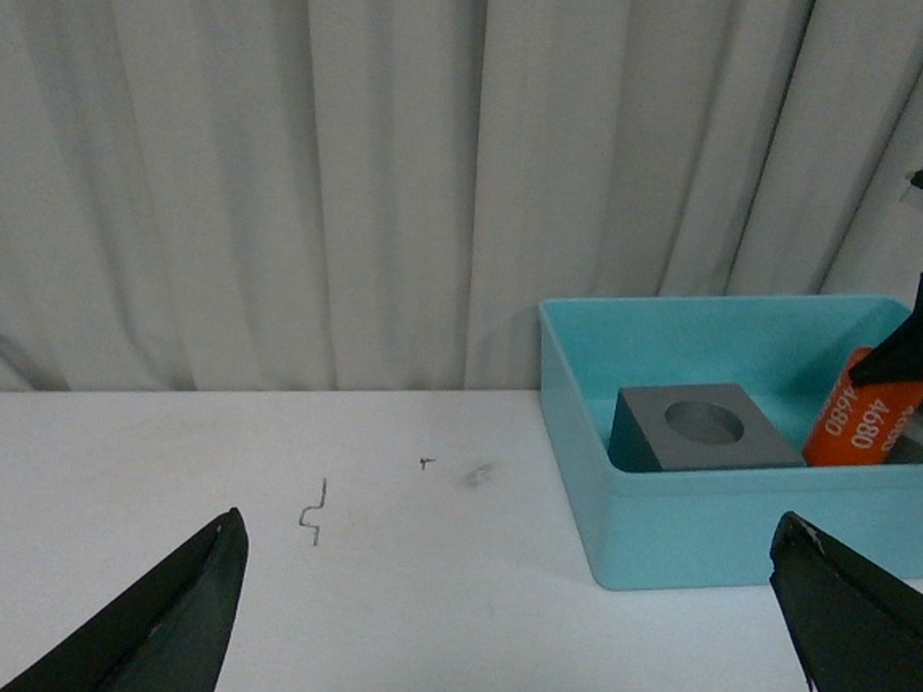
Input: So is the small dark scribble near (320,503) closer to the fingertips, or the blue box near (684,527)?
Output: the blue box
